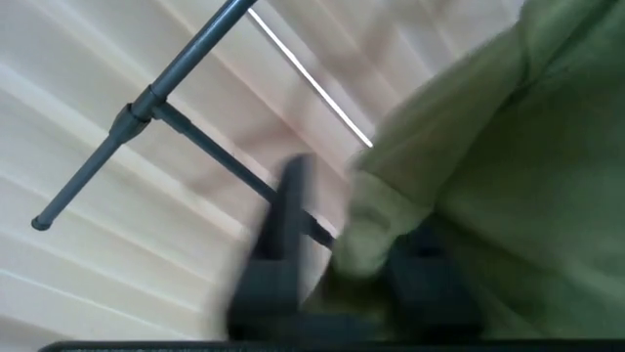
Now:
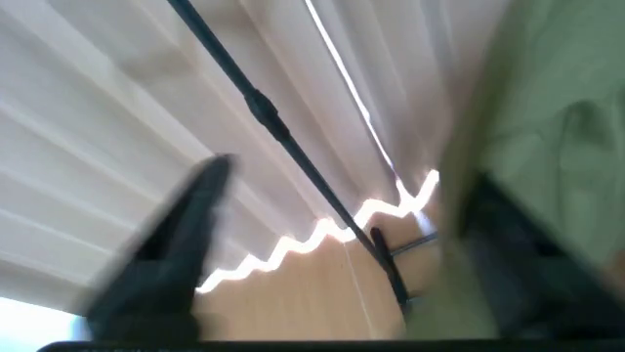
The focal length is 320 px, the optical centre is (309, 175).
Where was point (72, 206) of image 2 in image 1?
[159, 297]
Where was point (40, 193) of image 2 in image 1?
[134, 288]
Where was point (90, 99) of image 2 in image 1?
[168, 212]
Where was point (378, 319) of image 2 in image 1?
out of view
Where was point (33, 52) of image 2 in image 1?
[128, 185]
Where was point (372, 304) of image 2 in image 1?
out of view
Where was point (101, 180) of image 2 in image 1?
[180, 274]
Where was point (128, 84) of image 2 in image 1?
[196, 197]
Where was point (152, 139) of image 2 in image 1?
[218, 236]
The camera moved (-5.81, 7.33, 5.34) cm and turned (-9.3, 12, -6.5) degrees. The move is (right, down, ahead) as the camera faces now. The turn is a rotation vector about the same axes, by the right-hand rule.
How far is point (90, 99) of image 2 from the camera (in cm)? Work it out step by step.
Same point in image 1: (168, 212)
Lens distortion: small
Without the rotation = (168, 212) rotated by (9.3, -12, 6.5) degrees = (78, 139)
Parallax in y = 139 − 99 = 40 px
Pixels from centre = 139 − 175 = -36 px
Depth = (focal length × move down − pixels from centre × move ahead) ÷ parallax = (320 × 7.33 − (-36) × 5.34) ÷ 40 = (2345.6 − (-192.24)) ÷ 40 = 2537.84 ÷ 40 = 63.4 cm
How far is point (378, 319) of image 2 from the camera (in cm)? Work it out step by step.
Same point in image 1: out of view, so can't triangulate
Depth by eye ≈ 98.7 cm
